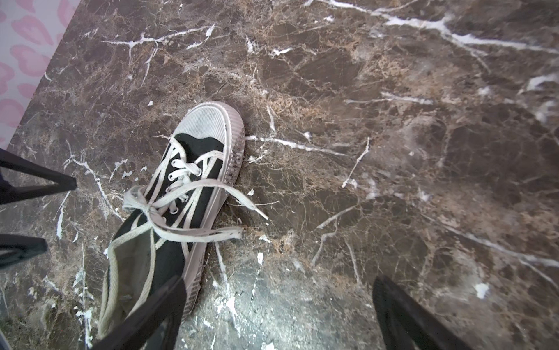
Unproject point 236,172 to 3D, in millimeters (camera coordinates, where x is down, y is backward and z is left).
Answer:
(-4, -230, 49)

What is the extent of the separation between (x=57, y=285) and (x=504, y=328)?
536 millimetres

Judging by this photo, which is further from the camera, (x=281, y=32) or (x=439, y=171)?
(x=281, y=32)

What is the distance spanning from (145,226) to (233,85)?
0.638 feet

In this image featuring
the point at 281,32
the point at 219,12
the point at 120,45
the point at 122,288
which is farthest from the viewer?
the point at 120,45

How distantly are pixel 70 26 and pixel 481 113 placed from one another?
2.519 ft

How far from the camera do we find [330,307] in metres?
0.184

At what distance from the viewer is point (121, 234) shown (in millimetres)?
189

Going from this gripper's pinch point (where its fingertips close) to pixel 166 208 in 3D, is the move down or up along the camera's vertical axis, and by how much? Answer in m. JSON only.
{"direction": "up", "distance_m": 0.020}

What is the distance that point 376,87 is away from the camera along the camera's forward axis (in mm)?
210

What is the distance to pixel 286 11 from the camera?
0.268m

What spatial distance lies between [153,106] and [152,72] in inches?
2.49

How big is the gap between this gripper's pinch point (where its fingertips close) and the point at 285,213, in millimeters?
121

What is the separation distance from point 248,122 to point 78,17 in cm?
54.0

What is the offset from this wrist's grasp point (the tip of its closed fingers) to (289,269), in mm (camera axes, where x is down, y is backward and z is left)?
(40, -107, -12)

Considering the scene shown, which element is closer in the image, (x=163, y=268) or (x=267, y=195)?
(x=163, y=268)

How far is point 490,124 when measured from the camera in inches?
6.82

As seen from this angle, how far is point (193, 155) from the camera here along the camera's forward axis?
22.2 cm

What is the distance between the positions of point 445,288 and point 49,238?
1.806 feet

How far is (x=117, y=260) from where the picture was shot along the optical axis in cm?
18.4

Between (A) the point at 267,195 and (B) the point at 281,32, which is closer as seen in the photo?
(A) the point at 267,195

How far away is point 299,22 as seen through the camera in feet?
0.845

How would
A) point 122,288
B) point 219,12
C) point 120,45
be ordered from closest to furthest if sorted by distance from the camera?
point 122,288
point 219,12
point 120,45

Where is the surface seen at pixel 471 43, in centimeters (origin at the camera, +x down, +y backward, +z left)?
(-12.1, -19.1, -18.8)

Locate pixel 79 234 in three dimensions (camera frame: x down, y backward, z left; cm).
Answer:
(8.6, -30.8, 31.5)

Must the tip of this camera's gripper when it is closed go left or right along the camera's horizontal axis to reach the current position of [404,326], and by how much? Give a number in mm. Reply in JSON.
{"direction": "right", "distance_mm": 47}

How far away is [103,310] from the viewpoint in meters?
0.175
